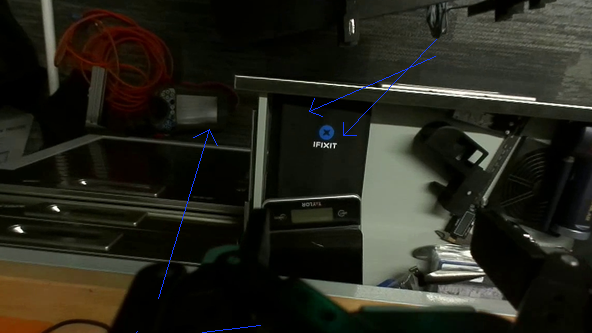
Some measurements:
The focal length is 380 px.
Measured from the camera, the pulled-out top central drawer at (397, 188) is 23 inches away.
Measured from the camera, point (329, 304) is 3 inches away.
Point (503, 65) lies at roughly 50 inches from the camera.
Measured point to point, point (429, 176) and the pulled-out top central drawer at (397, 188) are 2 inches apart.
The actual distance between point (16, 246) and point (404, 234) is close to 23 inches.
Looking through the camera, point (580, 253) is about 23 inches away.
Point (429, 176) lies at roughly 23 inches from the camera.
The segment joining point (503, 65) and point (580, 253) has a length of 34 inches.
